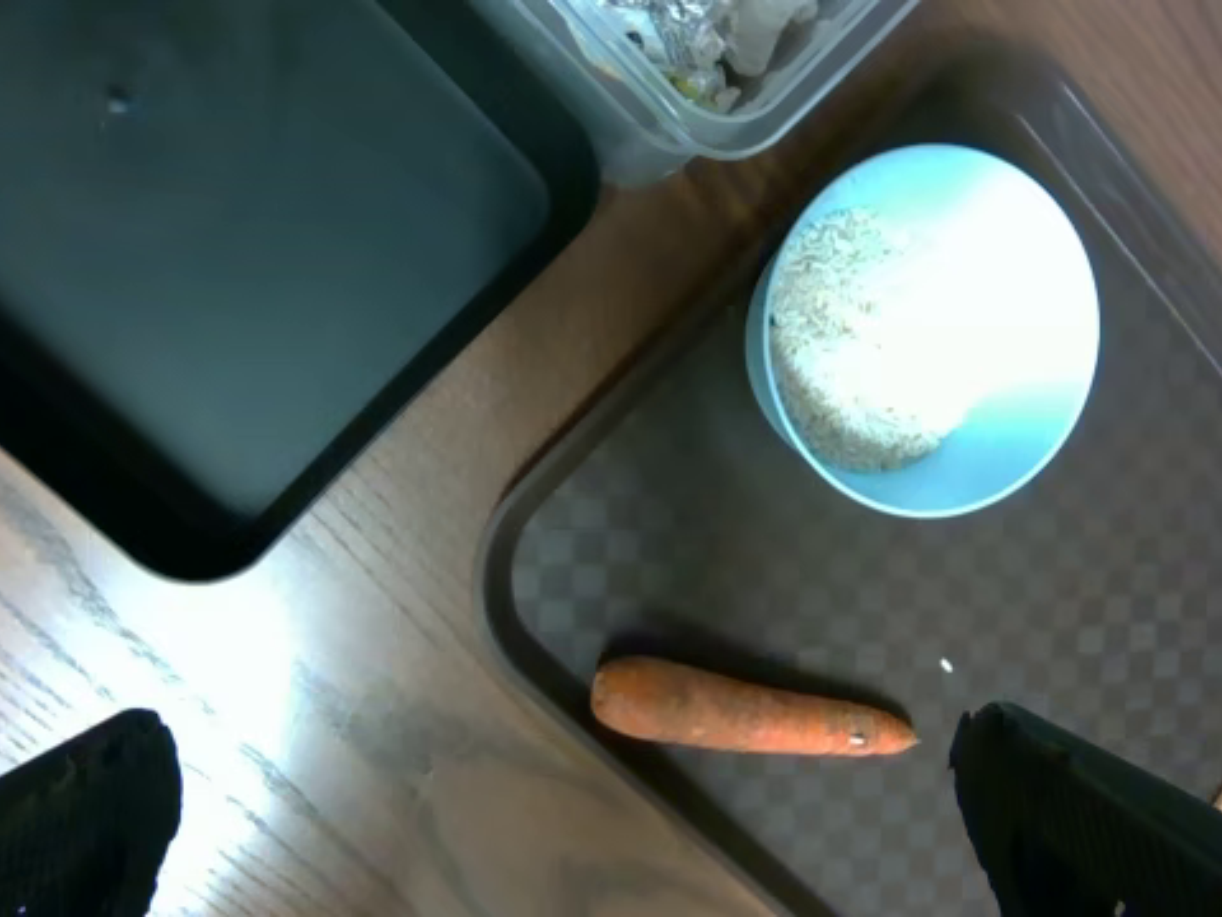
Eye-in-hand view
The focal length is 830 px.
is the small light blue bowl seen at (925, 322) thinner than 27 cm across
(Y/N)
Y
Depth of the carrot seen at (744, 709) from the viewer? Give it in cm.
29.0 cm
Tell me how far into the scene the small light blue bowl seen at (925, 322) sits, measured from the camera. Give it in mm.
303 mm
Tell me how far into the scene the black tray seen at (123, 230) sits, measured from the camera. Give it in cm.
26.6 cm
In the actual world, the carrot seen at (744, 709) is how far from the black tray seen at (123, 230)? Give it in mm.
263 mm
